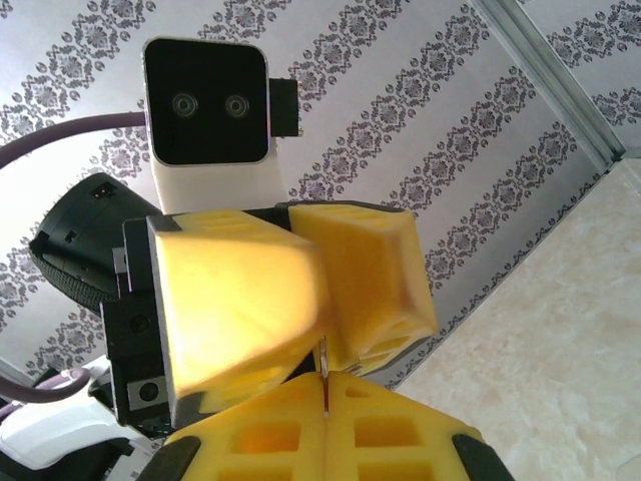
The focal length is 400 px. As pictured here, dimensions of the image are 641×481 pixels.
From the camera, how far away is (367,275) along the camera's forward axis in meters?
0.083

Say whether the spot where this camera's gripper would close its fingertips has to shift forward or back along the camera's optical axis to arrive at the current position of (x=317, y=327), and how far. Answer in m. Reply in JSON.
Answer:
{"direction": "back", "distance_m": 0.026}

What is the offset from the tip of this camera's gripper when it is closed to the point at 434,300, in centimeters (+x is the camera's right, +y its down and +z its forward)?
(21.8, 7.2, 66.7)

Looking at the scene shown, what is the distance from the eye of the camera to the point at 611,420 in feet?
1.327

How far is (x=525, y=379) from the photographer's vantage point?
1.690 feet

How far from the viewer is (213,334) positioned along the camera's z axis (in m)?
0.071

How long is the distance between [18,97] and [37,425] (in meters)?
0.525

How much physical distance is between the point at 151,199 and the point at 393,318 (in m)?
0.646

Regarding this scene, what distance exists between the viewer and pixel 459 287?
0.759m

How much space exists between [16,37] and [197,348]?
74.6 centimetres

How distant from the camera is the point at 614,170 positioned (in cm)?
65.9

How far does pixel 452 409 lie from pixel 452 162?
41.2 cm

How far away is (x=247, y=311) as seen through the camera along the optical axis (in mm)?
69

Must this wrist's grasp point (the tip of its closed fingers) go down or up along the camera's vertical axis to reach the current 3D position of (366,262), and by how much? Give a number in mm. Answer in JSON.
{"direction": "up", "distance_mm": 32}

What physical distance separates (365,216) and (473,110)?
0.683 metres

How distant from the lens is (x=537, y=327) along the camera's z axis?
560mm

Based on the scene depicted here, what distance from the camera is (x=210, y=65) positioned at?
13.9 centimetres

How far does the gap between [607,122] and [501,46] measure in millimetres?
233

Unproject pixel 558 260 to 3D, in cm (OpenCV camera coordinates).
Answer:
(37.5, 2.4, 61.7)

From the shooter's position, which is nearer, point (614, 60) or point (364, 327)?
point (364, 327)

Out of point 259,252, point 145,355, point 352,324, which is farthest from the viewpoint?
point 145,355

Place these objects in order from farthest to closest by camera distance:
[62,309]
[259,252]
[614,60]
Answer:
[62,309] > [614,60] > [259,252]

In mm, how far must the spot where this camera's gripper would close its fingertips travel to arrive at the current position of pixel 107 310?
78

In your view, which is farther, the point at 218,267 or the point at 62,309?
the point at 62,309

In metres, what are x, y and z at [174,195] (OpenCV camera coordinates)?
(-0.052, -0.017, 0.141)

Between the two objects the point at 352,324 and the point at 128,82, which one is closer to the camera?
the point at 352,324

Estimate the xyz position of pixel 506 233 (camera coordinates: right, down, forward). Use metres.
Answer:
(0.354, -0.020, 0.748)
